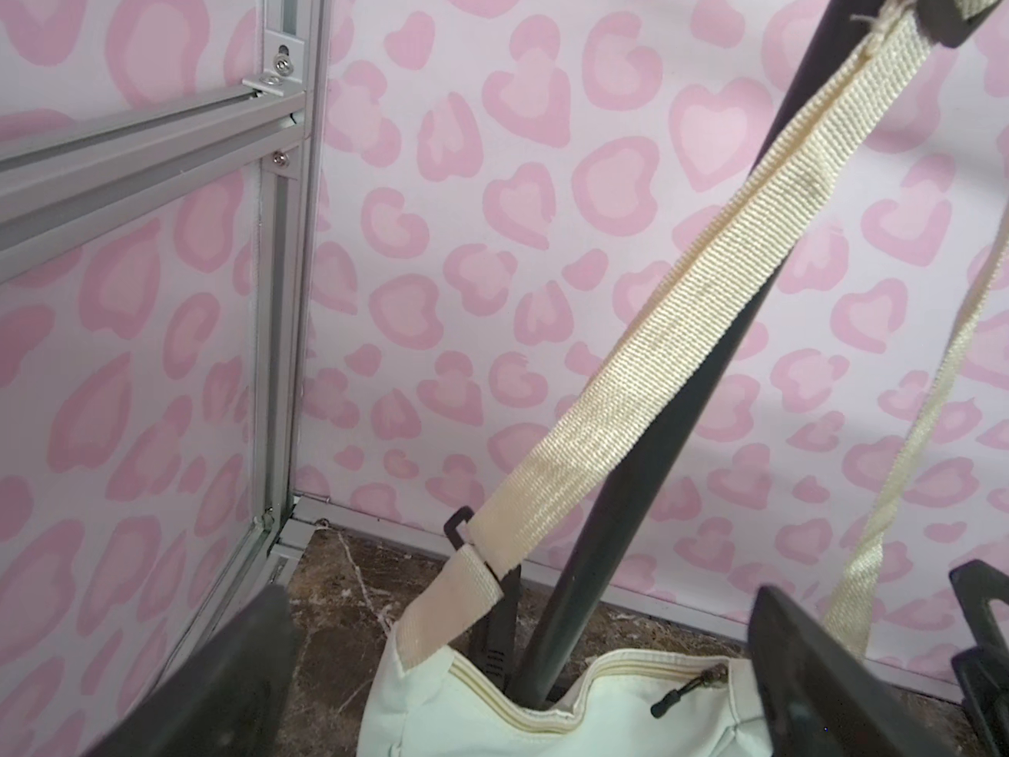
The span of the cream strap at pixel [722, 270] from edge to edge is 25 millimetres.
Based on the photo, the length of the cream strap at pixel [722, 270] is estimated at 279 millimetres.
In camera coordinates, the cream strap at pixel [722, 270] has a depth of 150 millimetres.
